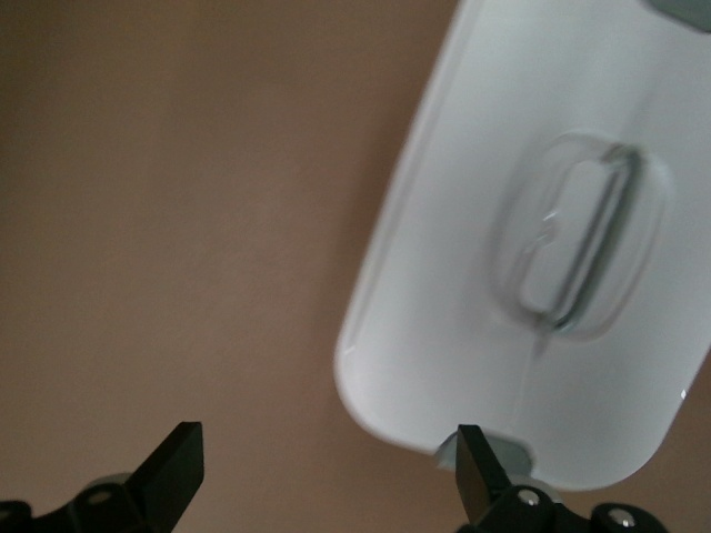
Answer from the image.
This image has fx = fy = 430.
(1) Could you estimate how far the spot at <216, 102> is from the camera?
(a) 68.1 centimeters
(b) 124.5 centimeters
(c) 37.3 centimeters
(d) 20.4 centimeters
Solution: (c)
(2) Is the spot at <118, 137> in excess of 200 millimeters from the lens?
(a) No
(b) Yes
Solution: (b)
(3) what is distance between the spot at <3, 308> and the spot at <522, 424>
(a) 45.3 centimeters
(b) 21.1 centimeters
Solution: (a)
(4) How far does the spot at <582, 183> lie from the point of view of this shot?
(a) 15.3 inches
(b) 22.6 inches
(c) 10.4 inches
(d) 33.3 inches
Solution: (c)
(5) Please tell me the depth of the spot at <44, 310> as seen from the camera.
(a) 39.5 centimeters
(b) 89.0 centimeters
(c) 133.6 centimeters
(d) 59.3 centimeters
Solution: (a)
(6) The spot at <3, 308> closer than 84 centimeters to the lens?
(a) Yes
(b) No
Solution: (a)
